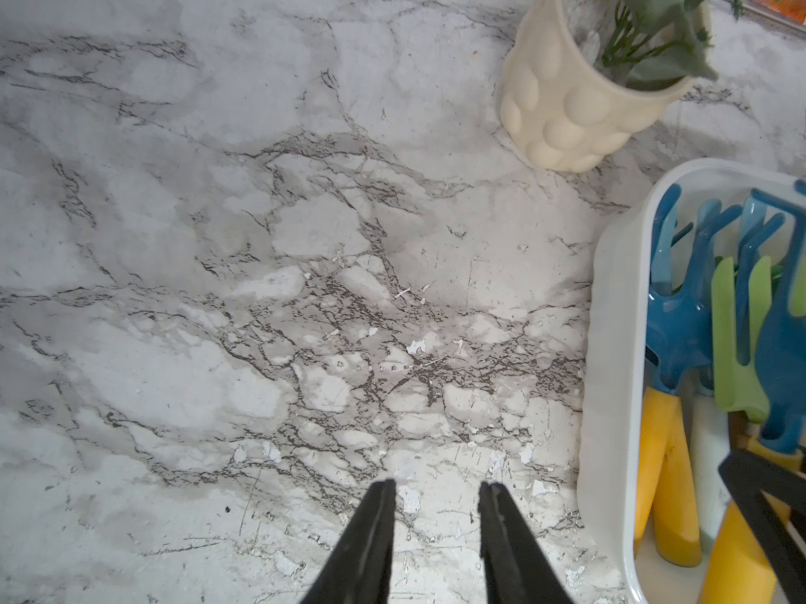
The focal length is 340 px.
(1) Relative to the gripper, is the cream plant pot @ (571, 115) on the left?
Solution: No
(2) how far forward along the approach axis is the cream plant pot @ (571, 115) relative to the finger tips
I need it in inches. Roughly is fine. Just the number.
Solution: 6
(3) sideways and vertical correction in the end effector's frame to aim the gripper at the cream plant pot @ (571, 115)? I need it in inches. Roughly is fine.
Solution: 3 to the right / 4 up
